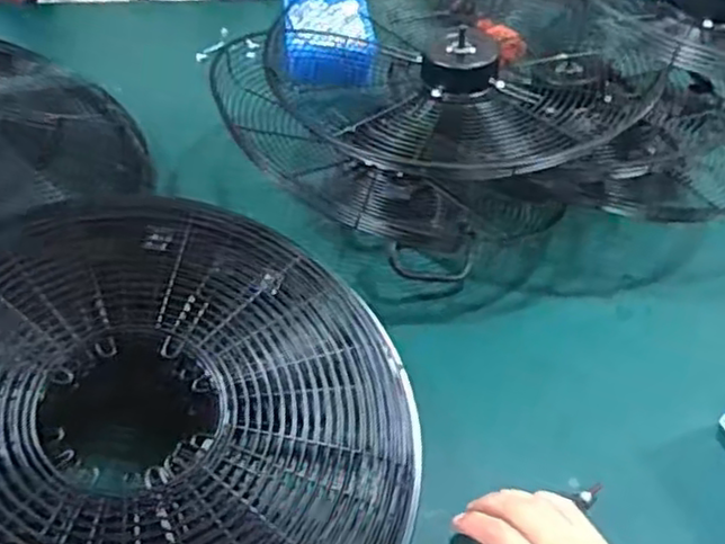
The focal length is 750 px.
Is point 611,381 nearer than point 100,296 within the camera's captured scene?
No

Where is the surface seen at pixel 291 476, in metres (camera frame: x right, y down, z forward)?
(-0.052, 0.149, 0.532)

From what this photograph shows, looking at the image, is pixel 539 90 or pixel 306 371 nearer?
pixel 306 371

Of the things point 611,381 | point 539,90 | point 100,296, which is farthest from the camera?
point 539,90

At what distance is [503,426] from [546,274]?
253 millimetres

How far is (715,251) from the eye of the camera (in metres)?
0.967

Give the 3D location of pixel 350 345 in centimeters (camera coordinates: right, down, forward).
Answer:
(-1.0, 6.1, 61.1)

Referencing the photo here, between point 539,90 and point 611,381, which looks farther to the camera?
point 539,90

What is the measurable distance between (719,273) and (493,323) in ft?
1.092

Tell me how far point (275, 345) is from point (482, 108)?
17.49 inches

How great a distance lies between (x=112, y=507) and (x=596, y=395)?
0.492 meters

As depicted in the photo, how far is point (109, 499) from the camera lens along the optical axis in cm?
49.5

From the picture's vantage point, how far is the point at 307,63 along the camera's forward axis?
117.0 cm

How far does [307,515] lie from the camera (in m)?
0.521

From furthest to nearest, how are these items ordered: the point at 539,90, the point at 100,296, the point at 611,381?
the point at 539,90
the point at 611,381
the point at 100,296

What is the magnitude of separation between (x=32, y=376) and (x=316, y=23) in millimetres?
895

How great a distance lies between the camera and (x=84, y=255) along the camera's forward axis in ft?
2.021

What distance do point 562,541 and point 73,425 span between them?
0.408m

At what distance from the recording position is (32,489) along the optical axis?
1.618 feet

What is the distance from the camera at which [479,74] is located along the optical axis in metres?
0.890

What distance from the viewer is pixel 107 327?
1.878ft

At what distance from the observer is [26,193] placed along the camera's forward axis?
906mm

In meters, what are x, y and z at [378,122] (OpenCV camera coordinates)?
(0.019, -0.174, 0.895)
